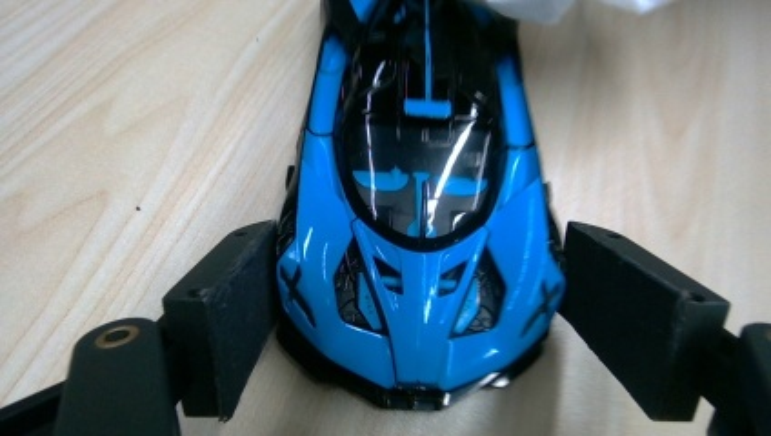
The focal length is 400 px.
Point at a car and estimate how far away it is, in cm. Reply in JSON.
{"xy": [420, 278], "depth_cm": 7.8}
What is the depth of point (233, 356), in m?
0.067
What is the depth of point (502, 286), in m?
0.079
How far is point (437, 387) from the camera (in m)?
0.075
